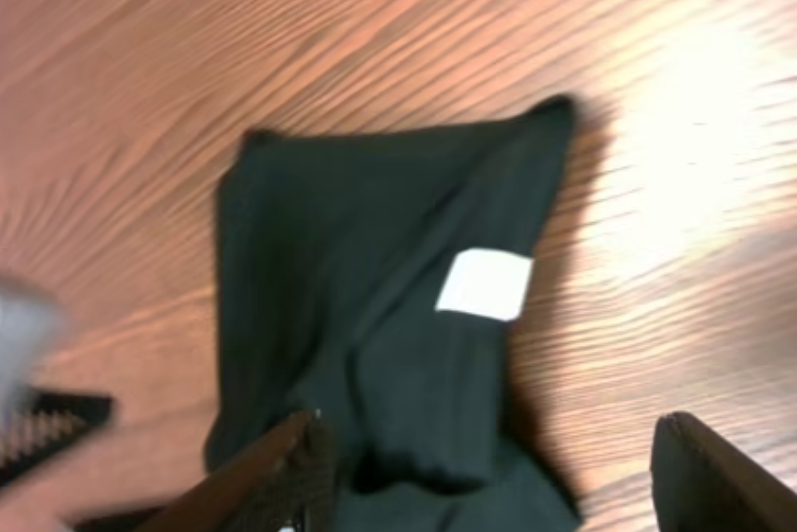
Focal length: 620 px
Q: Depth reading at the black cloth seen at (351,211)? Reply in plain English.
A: Somewhere near 33.8 cm.
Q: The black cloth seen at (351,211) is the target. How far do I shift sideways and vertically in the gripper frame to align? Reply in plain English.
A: Go 7.8 cm to the left and 6.5 cm down.
